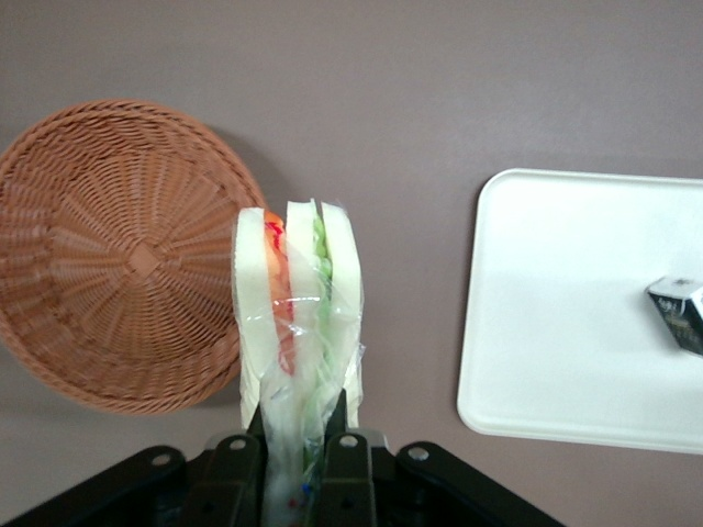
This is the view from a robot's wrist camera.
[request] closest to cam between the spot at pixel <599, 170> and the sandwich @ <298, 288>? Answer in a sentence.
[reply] Between the spot at pixel <599, 170> and the sandwich @ <298, 288>, the one that comes first in depth is the sandwich @ <298, 288>.
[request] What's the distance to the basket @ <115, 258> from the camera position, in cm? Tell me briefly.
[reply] The basket @ <115, 258> lies at roughly 43.4 centimetres from the camera.
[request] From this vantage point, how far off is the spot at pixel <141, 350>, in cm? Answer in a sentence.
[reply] From the lens, the spot at pixel <141, 350> is about 44.4 centimetres away.
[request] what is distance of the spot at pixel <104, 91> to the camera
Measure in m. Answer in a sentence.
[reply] From the viewpoint of this photo, the spot at pixel <104, 91> is 0.424 metres away.
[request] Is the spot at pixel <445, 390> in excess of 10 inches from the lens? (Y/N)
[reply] Y
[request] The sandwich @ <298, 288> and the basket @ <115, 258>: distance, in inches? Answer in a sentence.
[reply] The distance separating the sandwich @ <298, 288> and the basket @ <115, 258> is roughly 13.9 inches.
